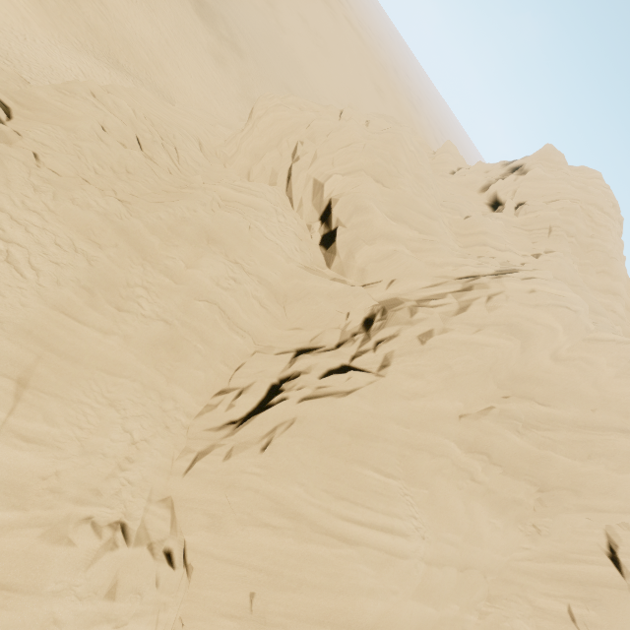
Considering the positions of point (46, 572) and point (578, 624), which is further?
point (578, 624)

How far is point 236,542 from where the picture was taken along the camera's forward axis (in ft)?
33.0

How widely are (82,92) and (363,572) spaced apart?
2178cm

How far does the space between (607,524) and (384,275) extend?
582 inches

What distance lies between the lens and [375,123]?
18312 mm

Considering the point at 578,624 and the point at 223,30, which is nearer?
the point at 578,624

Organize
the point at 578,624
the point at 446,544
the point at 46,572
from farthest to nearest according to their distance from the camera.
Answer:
the point at 578,624 > the point at 446,544 > the point at 46,572

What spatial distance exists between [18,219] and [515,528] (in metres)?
22.3

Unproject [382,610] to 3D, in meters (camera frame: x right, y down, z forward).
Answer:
(2.07, 9.10, 9.69)

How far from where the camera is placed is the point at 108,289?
11203 millimetres

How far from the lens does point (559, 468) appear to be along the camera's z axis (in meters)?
13.1

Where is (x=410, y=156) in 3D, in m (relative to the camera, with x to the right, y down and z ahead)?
(5.37, -8.89, 17.61)

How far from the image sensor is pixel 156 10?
1421 inches

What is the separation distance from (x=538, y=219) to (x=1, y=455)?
86.3 ft

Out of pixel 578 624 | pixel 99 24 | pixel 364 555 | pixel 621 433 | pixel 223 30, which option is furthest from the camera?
pixel 223 30

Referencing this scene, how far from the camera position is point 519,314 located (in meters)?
11.5

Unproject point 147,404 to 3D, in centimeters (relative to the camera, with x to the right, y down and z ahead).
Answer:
(-612, 325, 1149)

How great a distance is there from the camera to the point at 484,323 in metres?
11.7

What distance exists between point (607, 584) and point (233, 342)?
66.0 ft

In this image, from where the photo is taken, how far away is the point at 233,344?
1412 centimetres

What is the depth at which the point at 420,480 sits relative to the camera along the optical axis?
38.4ft

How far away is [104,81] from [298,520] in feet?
126

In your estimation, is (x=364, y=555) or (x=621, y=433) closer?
(x=364, y=555)
